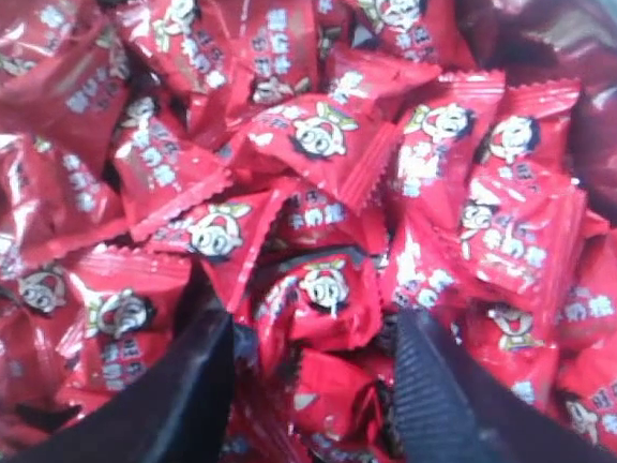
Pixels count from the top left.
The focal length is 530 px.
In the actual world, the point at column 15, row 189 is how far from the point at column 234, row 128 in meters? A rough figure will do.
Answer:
0.05
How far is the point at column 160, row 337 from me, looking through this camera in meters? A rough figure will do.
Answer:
0.13
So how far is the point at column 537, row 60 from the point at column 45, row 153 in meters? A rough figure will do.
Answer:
0.12
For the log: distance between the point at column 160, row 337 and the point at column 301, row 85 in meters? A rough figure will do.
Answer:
0.07
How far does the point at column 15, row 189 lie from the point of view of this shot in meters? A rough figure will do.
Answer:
0.12
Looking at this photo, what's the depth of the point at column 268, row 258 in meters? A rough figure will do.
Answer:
0.13
